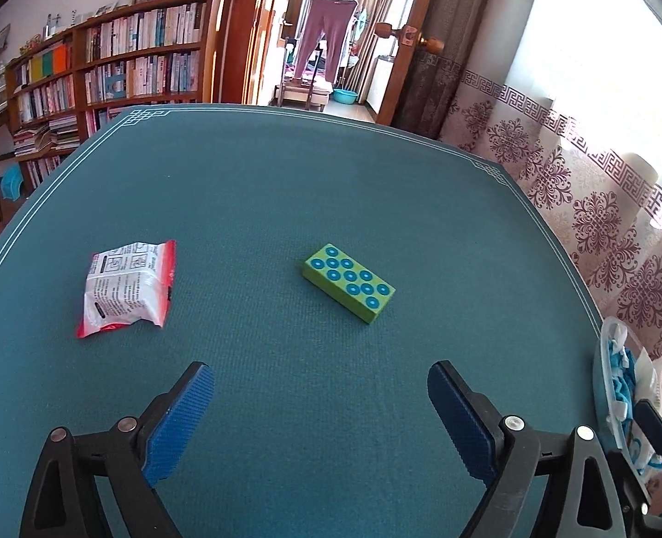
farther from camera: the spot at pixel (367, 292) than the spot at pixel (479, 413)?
yes
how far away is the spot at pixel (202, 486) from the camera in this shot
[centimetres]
Close to 9.9 cm.
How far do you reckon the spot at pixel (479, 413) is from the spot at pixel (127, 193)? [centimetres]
Roughly 31.4 cm in a straight line.
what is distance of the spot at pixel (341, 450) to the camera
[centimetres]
Its depth is about 12.9 cm.
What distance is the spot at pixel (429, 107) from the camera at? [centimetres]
Depth: 84.4 cm.
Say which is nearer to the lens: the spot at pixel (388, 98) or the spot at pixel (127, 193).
The spot at pixel (127, 193) is closer.
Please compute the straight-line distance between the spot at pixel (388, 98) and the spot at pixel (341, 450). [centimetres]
Around 74.4 cm.
